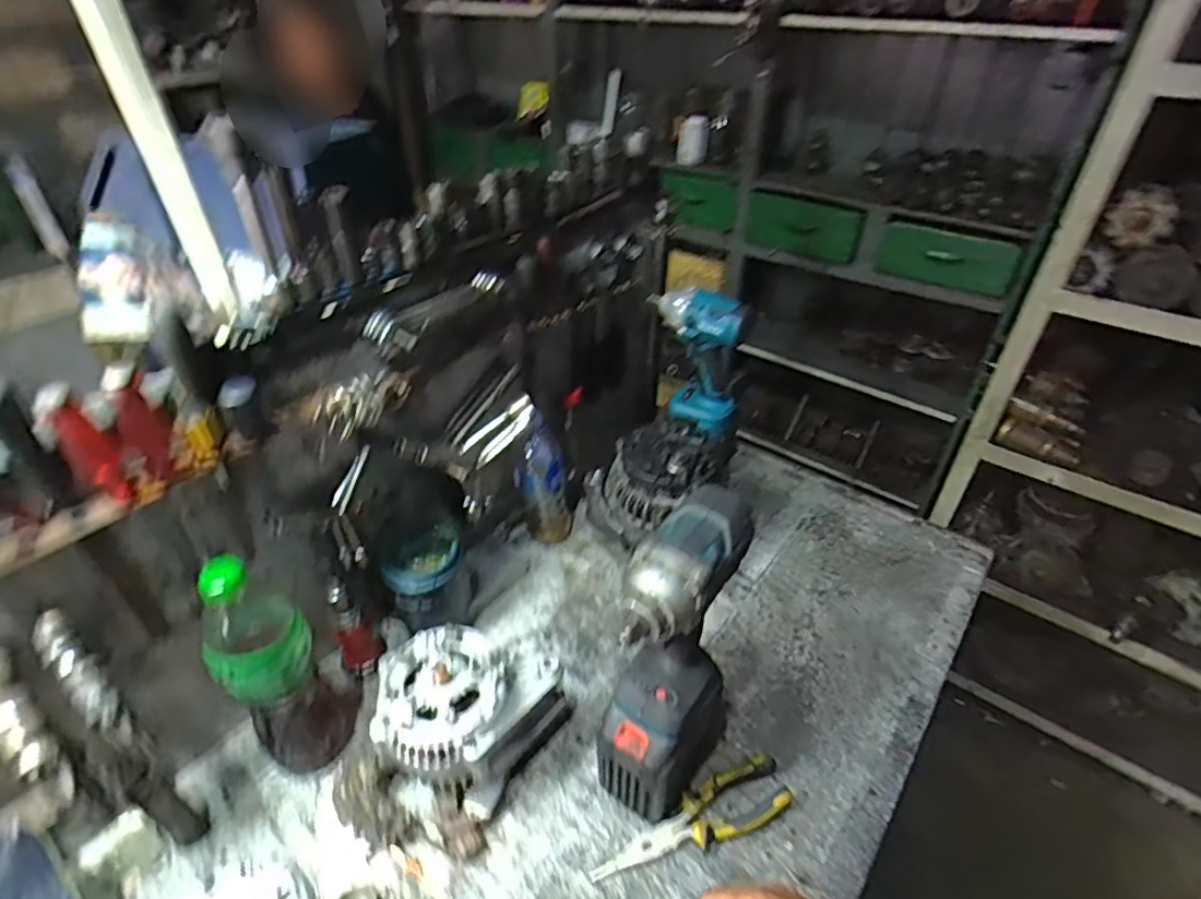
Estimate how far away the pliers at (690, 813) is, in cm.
57.7
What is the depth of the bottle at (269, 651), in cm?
57.5
